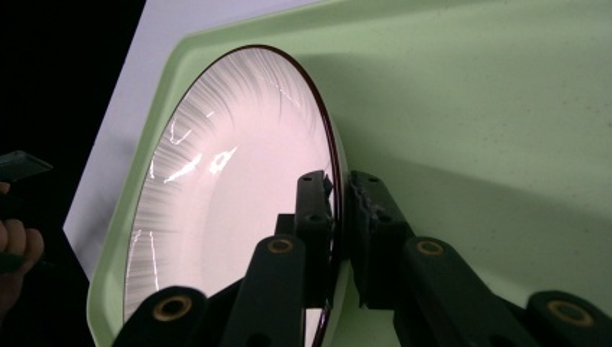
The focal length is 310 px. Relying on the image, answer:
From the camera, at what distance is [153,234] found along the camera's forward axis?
7.91 inches

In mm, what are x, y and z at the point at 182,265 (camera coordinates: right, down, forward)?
(-78, 58, 198)

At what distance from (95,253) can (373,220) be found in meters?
0.375

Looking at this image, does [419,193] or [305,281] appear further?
[419,193]

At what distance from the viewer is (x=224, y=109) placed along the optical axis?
18.9cm

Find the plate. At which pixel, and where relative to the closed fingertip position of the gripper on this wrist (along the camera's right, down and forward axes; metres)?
[217, 201], offset (-0.065, 0.011, 0.086)

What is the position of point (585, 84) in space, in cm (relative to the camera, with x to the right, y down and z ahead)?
(8.2, -2.6, 9.1)

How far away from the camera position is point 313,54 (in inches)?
6.85

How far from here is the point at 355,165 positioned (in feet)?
0.458

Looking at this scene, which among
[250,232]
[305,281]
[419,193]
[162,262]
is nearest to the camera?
[305,281]

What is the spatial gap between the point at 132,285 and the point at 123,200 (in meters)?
0.133

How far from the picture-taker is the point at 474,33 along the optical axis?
0.380 feet

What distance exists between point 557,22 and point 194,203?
0.656 ft

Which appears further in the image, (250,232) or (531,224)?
(250,232)

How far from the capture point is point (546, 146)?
3.70 inches

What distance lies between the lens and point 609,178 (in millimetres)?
83

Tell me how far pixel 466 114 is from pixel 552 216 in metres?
0.042

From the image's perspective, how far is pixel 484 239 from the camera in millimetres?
100
